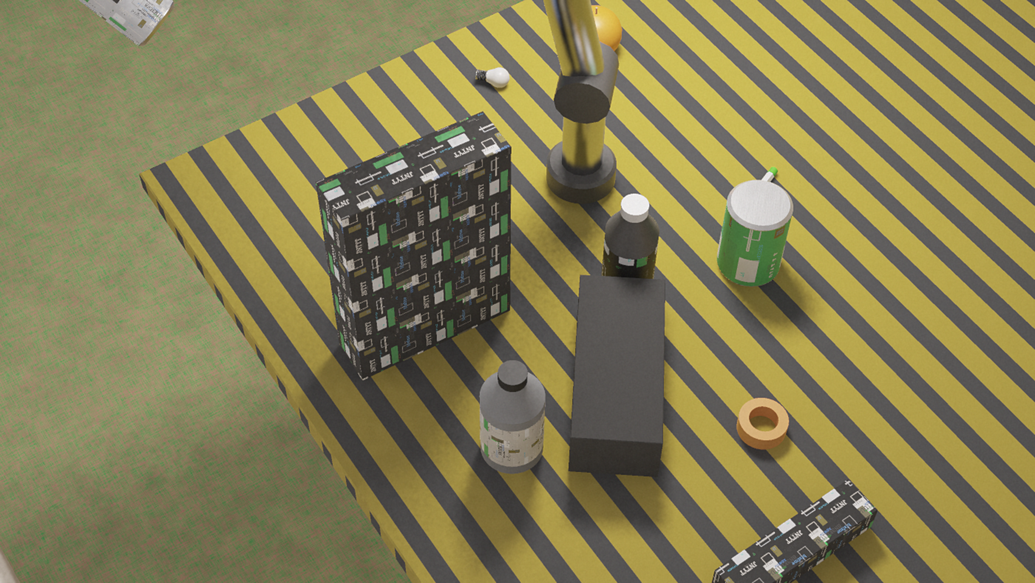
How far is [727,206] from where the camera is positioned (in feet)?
5.609

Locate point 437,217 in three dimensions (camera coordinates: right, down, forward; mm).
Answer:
(-81, -75, 1549)

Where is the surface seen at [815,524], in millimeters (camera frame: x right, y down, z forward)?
(301, 236, 1548)

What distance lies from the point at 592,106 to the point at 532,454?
40.1 cm

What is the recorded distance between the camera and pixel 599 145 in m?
1.801

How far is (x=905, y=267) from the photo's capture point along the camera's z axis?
5.888 ft

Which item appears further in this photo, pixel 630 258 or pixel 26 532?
pixel 26 532

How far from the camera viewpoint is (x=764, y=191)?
1718 millimetres

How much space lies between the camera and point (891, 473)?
1627 mm

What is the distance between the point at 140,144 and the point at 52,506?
796 mm

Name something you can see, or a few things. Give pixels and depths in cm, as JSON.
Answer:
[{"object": "bottle", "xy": [630, 240], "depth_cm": 167.3}]

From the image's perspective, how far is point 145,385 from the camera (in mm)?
2637

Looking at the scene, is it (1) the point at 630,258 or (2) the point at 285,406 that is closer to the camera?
(1) the point at 630,258

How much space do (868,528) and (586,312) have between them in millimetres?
373

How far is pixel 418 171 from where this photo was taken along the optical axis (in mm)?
1509

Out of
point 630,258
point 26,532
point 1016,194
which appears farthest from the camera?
point 26,532

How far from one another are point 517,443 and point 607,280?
0.229 metres

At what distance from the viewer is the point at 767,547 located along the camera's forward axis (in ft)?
5.027
